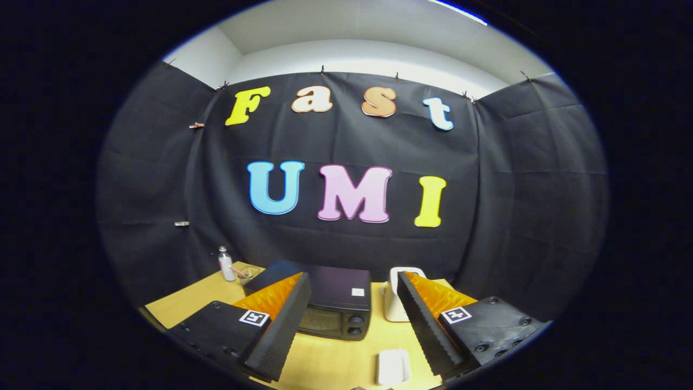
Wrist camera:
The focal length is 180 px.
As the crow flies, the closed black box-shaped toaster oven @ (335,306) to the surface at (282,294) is 288 mm.
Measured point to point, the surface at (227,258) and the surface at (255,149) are 658 mm apart.
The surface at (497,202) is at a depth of 778 mm.
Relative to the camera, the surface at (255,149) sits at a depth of 835 mm.
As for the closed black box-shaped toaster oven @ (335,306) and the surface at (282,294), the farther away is the closed black box-shaped toaster oven @ (335,306).
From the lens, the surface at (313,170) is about 860 mm away.
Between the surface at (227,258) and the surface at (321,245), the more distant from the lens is the surface at (321,245).
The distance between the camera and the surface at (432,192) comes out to 889 mm.
